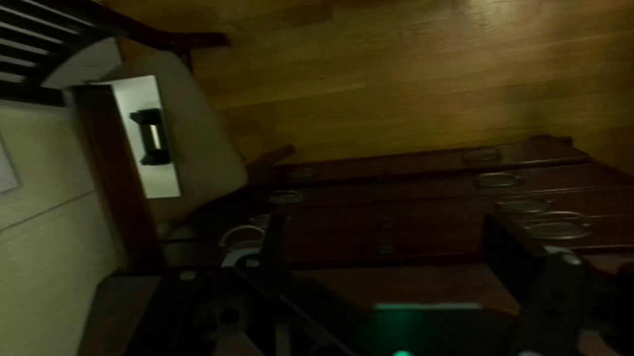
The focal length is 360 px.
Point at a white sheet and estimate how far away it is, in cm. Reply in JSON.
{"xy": [164, 183], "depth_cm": 93.0}
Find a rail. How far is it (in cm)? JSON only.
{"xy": [118, 180], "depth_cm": 66.4}
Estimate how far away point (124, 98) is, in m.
0.88
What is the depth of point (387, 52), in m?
1.19
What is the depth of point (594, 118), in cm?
116.8
